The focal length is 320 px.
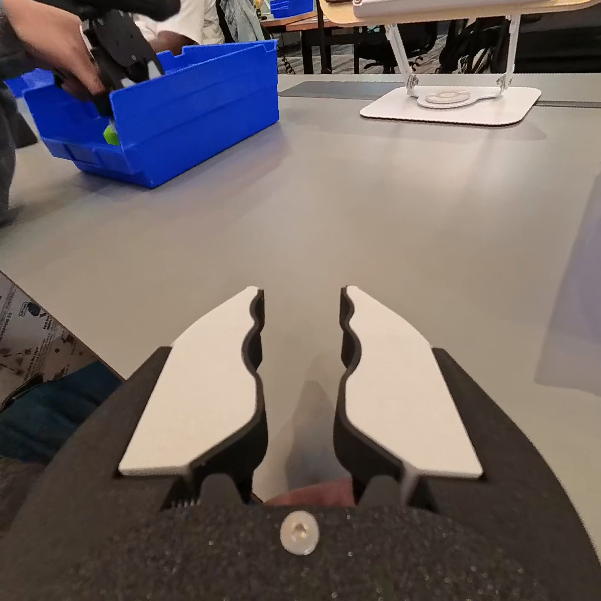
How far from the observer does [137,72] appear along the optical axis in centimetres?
41.9

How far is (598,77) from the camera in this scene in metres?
0.489

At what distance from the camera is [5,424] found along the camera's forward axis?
330 millimetres

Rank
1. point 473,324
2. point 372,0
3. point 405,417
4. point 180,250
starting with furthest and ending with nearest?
point 372,0 > point 180,250 > point 473,324 > point 405,417

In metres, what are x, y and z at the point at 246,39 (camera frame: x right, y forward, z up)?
(-0.205, 1.276, 1.003)

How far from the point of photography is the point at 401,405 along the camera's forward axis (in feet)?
0.243

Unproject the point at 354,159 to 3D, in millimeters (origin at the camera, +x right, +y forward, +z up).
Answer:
(67, 390, 169)

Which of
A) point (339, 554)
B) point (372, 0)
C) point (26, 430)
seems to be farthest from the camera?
point (372, 0)

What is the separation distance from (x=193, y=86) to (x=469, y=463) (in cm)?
46.9

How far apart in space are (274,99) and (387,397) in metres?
0.558

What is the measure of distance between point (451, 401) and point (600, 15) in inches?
77.27

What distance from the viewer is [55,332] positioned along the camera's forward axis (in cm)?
63.9

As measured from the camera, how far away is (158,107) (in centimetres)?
37.0

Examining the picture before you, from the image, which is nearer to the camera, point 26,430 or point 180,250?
point 180,250

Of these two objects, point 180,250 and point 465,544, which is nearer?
point 465,544

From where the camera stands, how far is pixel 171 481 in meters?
0.059

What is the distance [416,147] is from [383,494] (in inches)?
16.59

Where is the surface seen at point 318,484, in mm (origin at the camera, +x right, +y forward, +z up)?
(9, 136, -82)

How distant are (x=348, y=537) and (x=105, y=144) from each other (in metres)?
0.469

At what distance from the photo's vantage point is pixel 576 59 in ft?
4.481

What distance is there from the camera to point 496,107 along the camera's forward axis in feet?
1.456

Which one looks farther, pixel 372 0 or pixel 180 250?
pixel 372 0

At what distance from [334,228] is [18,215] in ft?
1.310
